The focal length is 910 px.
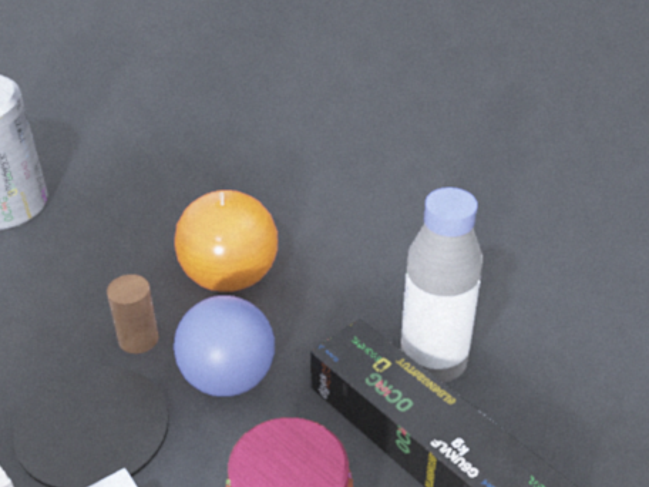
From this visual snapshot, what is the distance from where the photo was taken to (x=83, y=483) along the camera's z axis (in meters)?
0.558

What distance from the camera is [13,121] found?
702mm

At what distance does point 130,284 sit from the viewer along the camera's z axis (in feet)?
2.058

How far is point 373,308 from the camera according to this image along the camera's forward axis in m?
0.679

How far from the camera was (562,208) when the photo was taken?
2.514 feet

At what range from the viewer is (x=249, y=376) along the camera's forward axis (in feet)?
1.917
